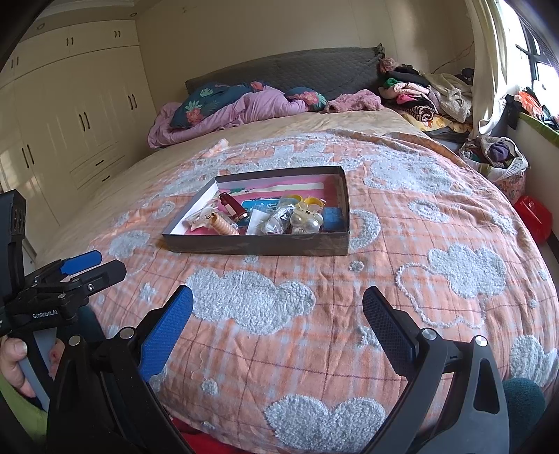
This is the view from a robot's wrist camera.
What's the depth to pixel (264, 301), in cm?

~25 cm

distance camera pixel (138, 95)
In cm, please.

~199 cm

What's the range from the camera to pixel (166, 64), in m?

~1.88 m

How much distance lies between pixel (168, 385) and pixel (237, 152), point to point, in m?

~0.76 m

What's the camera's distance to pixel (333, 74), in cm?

~157 cm

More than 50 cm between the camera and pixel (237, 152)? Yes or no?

Yes

